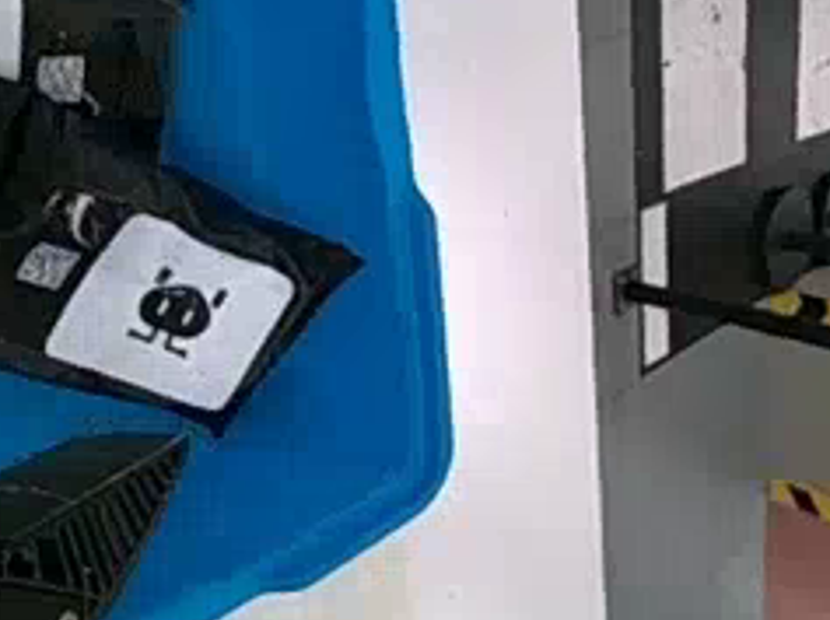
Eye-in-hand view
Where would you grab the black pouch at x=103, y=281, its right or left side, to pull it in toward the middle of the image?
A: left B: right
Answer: B: right
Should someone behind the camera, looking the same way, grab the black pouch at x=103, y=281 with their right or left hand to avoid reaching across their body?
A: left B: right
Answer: A: left
